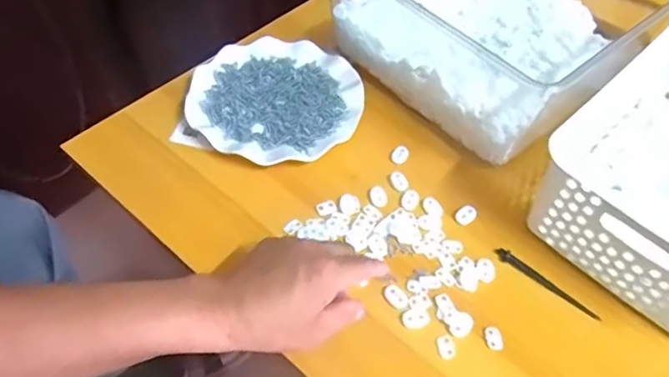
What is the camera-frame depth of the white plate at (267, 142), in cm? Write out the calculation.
Edges: (185, 101), (364, 101)
Real span across the view: about 19.6 cm
Span in pixels = 364 - 185 = 179 px
Focal length: about 560 px
Distance = focal length * real span / span in pixels = 560 * 19.6 / 179 = 61.3 cm
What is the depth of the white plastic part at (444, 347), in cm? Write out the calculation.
Edges: (446, 334), (446, 360)
Real span across the view: about 2.1 cm
Span in pixels = 360 - 334 = 26 px
Distance = focal length * real span / span in pixels = 560 * 2.1 / 26 = 45.2 cm
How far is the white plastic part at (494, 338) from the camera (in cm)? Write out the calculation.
Edges: (493, 326), (493, 350)
Real span across the view: about 2.1 cm
Span in pixels = 350 - 326 = 24 px
Distance = focal length * real span / span in pixels = 560 * 2.1 / 24 = 49.0 cm
